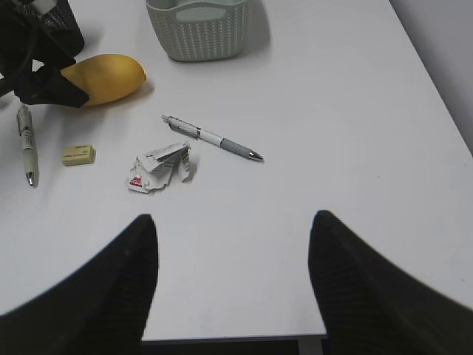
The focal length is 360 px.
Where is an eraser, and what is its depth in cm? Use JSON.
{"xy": [77, 154], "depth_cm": 42.7}
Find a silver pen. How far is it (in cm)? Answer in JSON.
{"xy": [178, 125], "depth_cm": 45.3}
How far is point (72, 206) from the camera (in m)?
0.396
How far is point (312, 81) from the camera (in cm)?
50.1
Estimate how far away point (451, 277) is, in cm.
33.2
